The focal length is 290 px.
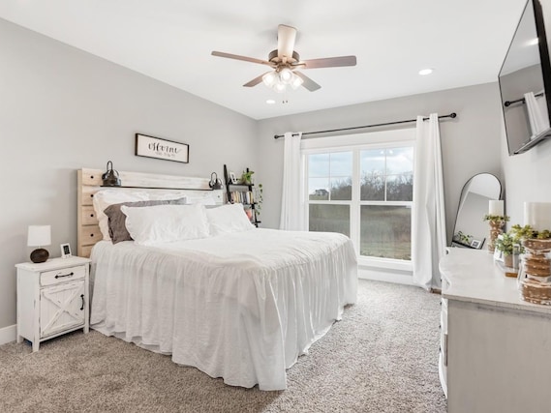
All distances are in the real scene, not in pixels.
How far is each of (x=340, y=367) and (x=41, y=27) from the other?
3.73m

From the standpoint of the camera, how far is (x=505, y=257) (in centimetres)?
184

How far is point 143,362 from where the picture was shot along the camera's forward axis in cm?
216

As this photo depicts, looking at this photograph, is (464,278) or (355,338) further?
(355,338)

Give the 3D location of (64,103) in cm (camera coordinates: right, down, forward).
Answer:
(-200, -98, 278)

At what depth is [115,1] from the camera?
7.21 ft

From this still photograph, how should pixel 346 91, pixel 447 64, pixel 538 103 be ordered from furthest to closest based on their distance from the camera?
pixel 346 91, pixel 447 64, pixel 538 103

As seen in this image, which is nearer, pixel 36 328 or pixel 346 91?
pixel 36 328

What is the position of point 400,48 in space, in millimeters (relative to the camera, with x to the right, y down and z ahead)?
(1224, -1546, 2843)

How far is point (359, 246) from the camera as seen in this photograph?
4602mm

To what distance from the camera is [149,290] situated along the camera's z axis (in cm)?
233

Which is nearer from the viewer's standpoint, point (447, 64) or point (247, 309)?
point (247, 309)

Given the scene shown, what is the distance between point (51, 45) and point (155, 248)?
83.5 inches

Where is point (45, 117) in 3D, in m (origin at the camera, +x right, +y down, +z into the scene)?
(-2.07, -0.81, 2.65)

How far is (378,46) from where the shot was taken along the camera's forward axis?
2.81 metres

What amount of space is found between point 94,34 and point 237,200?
8.89ft

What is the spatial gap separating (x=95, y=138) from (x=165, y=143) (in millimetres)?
836

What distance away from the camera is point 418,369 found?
2.08m

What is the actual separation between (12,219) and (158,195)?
1.31 meters

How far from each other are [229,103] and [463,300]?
4.08 meters

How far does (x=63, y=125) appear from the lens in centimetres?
277

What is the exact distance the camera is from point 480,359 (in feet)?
4.24

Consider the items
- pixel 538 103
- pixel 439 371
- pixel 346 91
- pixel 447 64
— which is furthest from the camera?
pixel 346 91
